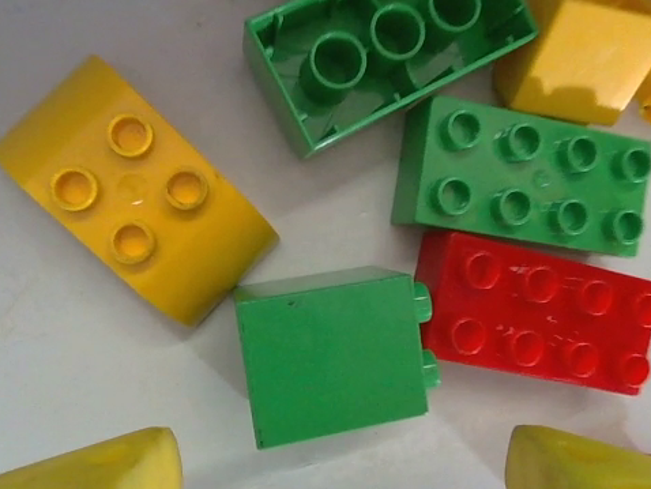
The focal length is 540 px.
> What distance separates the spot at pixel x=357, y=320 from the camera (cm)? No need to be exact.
11 centimeters.
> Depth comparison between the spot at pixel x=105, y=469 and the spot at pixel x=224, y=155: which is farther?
The spot at pixel x=224, y=155.
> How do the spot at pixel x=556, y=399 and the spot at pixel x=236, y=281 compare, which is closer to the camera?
The spot at pixel x=236, y=281.
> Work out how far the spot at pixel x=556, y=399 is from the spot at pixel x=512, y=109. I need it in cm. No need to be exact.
9 centimeters.
